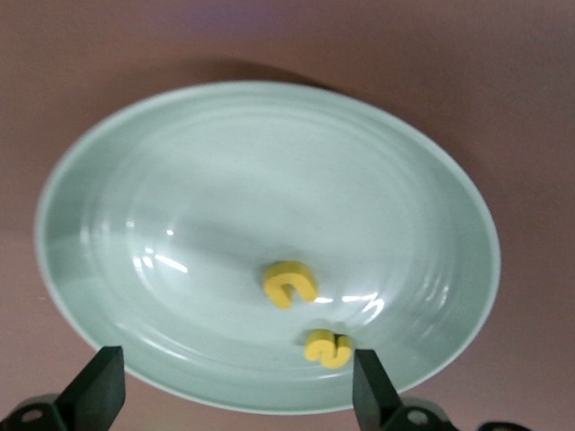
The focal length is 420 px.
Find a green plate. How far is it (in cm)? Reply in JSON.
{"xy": [247, 164], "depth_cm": 16.9}
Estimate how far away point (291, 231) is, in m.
0.19
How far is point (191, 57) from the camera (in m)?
0.15
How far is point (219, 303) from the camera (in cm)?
22.0
